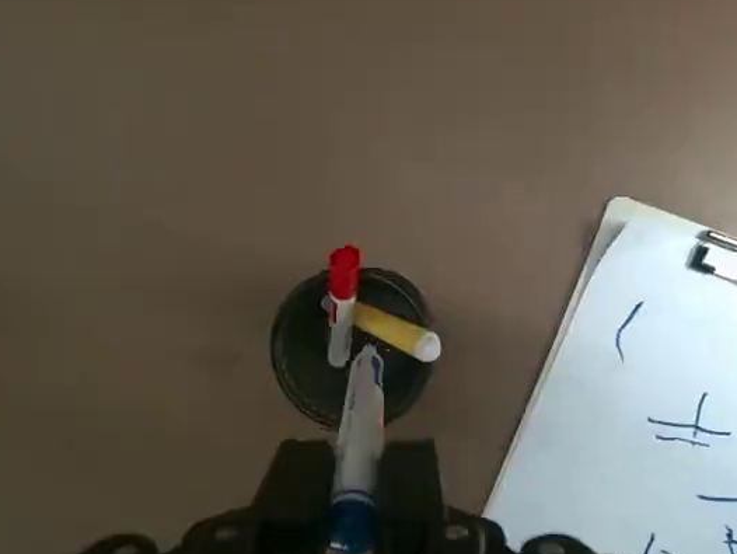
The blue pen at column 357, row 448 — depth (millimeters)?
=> I'd say 142 mm.
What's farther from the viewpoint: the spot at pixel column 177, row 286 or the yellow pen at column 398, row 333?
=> The spot at pixel column 177, row 286 is farther.
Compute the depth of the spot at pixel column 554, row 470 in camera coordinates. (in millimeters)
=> About 373 mm.
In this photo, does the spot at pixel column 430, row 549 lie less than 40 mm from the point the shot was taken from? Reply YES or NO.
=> NO.
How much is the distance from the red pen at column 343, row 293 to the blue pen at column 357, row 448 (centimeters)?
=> The distance is about 14.1 cm.
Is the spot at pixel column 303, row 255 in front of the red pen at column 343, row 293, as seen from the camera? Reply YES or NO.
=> NO.
